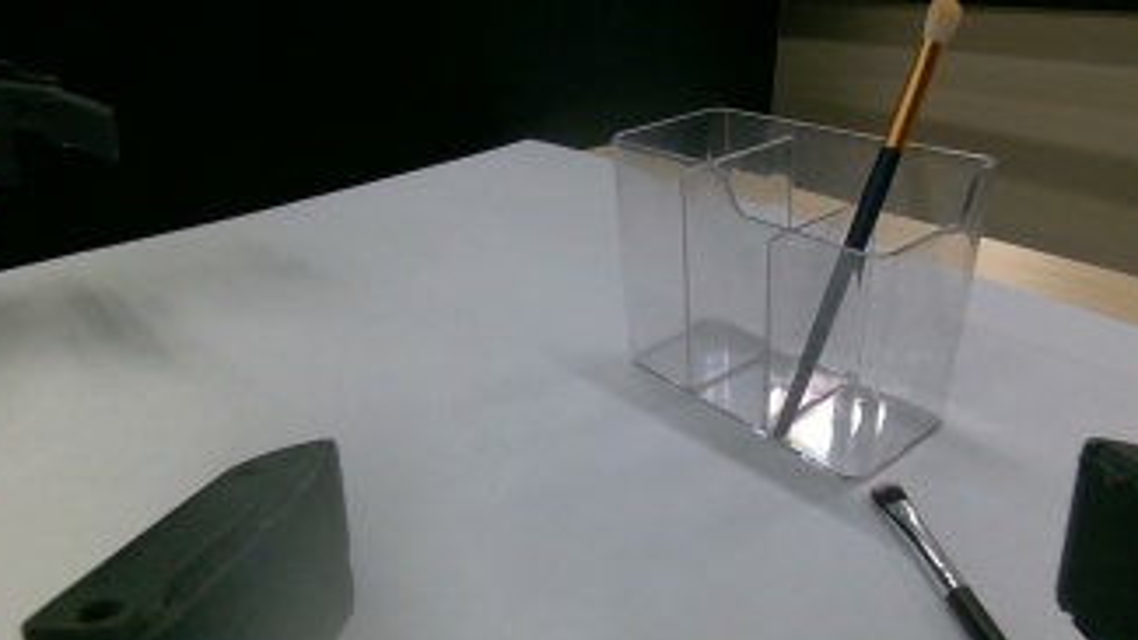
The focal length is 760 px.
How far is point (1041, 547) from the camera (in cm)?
23.2
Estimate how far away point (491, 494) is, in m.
0.272
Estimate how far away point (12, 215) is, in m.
0.693
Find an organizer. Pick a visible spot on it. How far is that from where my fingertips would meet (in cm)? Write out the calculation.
Where the fingertips would meet: at (696, 462), depth ≈ 11.2 cm
Organizer: at (716, 281), depth ≈ 27.3 cm
Forward = object depth - fingertip depth = 27.3 - 11.2 = 16.1 cm
Right of the fingertips ≈ 2.0 cm
Down from the fingertips ≈ -5.5 cm
Straight-line distance = √(forward² + right² + down²) = √(16.1² + 2.0² + (-5.5)²) = 17.1 cm
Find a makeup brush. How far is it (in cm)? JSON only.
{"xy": [887, 166], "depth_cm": 25.7}
